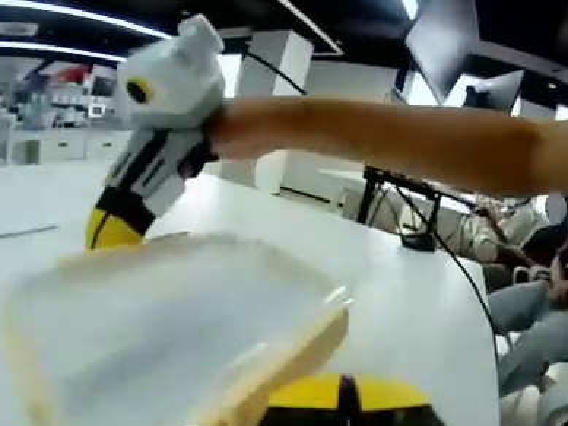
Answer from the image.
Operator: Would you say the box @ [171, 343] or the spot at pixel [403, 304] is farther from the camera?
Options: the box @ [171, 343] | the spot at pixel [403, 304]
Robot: the spot at pixel [403, 304]
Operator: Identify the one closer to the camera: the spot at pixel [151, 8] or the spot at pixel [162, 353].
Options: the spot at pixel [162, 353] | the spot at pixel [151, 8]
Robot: the spot at pixel [162, 353]
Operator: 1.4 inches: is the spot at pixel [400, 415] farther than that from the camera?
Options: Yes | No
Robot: Yes
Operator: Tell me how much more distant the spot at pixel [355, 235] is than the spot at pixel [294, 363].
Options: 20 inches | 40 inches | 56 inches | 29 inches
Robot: 20 inches
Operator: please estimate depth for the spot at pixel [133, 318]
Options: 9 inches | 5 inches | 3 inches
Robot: 9 inches
